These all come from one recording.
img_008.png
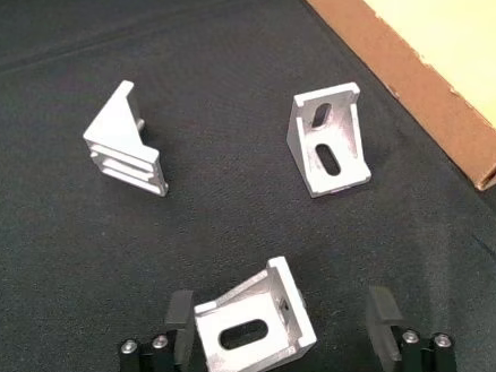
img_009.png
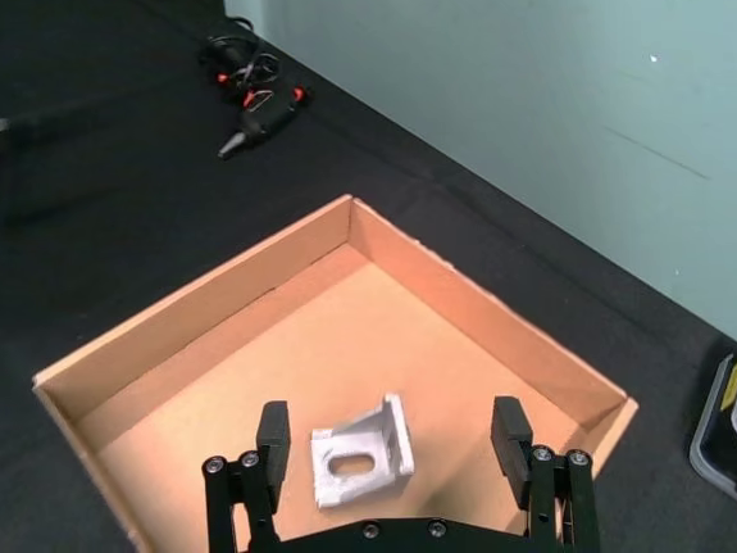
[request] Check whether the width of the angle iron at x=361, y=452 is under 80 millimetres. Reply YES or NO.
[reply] YES
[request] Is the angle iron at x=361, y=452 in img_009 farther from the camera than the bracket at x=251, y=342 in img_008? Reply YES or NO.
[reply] YES
